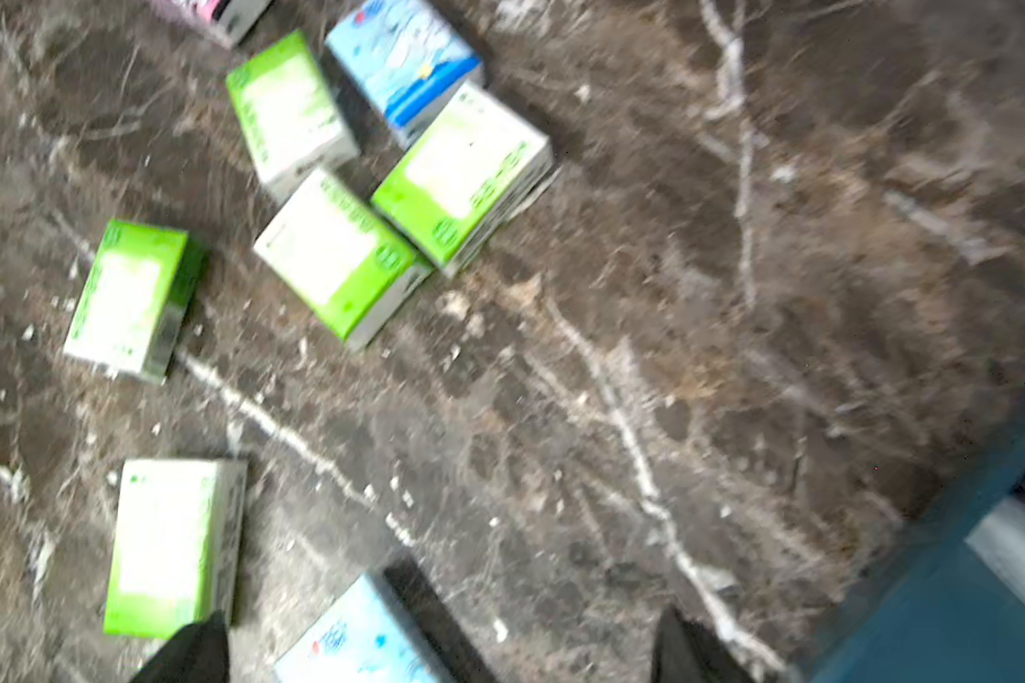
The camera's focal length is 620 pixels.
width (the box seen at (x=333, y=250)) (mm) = 52
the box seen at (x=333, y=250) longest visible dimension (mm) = 76
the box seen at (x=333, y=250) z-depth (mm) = 301
